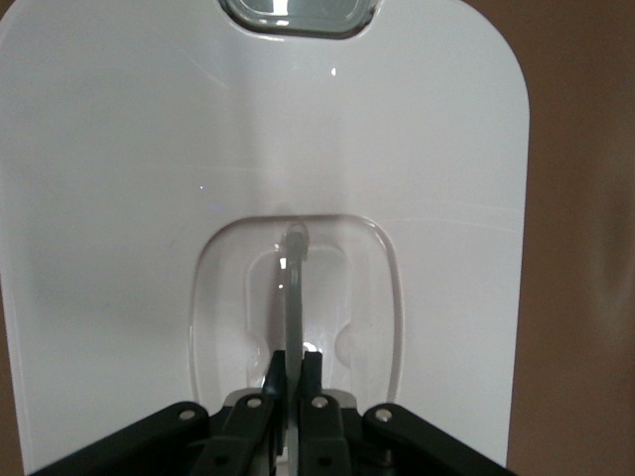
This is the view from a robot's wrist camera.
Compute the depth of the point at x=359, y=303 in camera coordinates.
18.7 centimeters
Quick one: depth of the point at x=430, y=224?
18.5 centimeters
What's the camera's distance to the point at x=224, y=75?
16.1 centimeters
